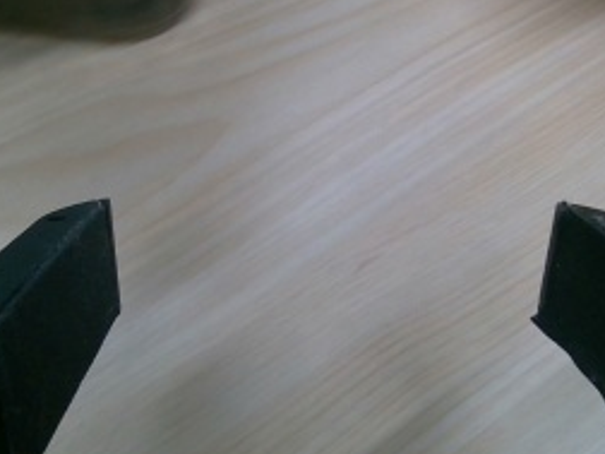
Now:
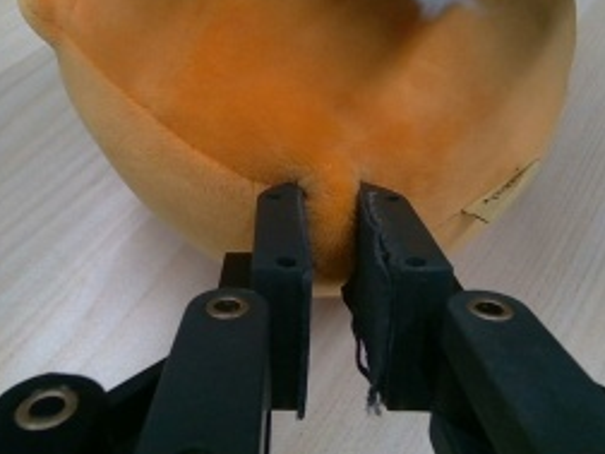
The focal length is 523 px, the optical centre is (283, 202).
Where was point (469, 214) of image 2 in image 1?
out of view
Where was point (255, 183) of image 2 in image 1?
out of view
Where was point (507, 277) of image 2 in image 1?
out of view
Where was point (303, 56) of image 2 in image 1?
out of view
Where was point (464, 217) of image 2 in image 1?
out of view
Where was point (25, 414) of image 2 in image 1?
on the gripper
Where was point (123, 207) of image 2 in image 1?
out of view
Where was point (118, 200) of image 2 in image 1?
out of view
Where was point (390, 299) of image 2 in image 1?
on the gripper
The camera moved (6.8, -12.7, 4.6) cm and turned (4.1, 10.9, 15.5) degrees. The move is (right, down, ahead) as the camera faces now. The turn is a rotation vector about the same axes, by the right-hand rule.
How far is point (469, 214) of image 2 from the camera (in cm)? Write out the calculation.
Match in image 1: out of view, so can't triangulate
Estimated depth: about 12.0 cm
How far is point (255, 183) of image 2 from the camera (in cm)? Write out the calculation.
Match in image 1: out of view, so can't triangulate
Estimated depth: about 10.0 cm
